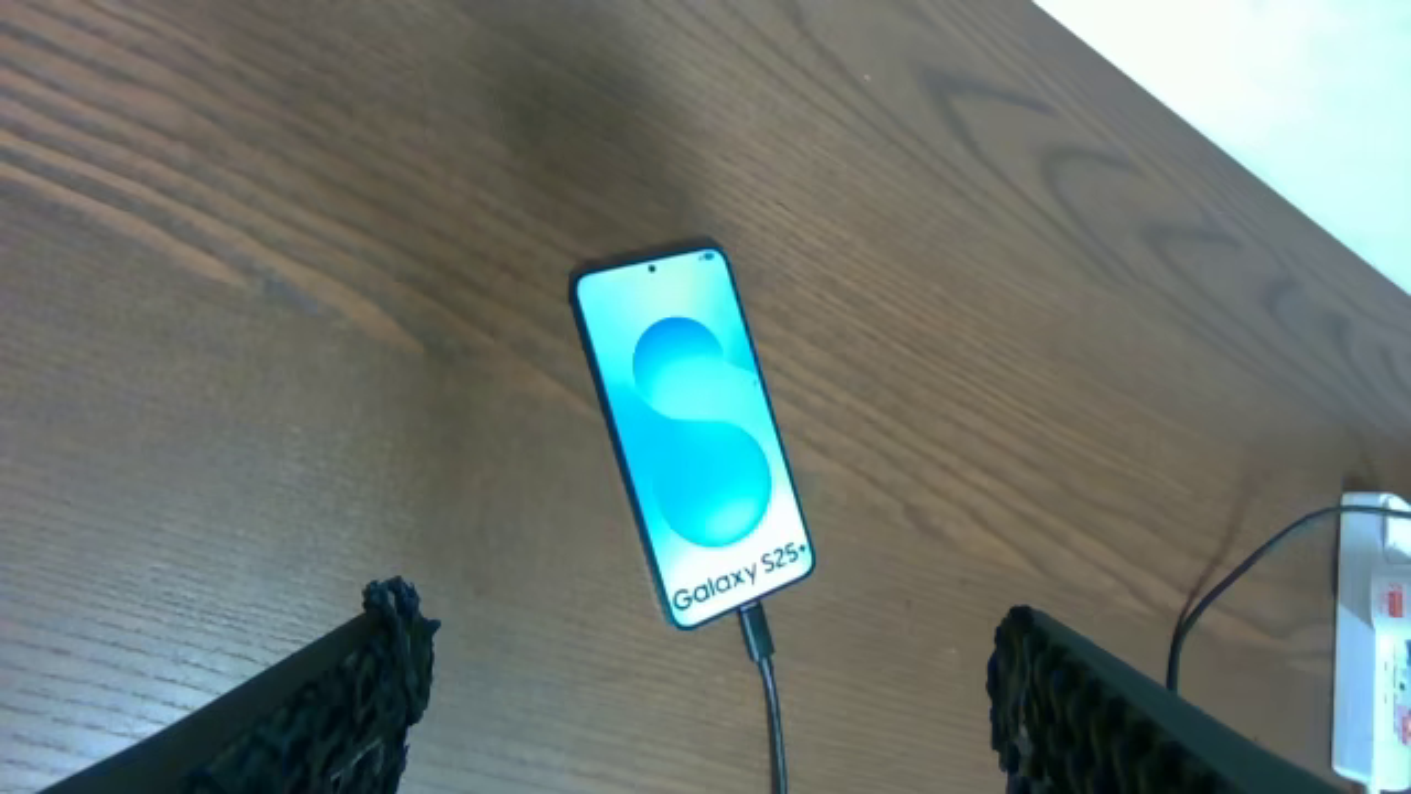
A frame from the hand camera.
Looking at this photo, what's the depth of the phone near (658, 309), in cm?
The camera is separated from the phone near (658, 309) by 31.0 cm.
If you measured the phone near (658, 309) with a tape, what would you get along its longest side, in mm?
The estimated length of the phone near (658, 309) is 160 mm.
